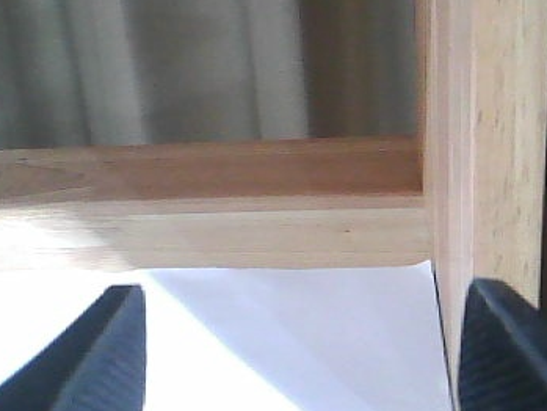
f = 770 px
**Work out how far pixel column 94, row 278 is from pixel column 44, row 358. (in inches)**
Around 11.0 in.

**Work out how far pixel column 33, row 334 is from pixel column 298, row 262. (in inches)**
Around 5.0 in.

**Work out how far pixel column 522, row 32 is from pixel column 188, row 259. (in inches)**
Around 9.0 in.

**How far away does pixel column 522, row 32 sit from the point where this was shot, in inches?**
Around 7.4 in.

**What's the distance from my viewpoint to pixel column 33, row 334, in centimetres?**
Around 35.7 cm.

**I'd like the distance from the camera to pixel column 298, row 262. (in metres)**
Around 0.386 m.

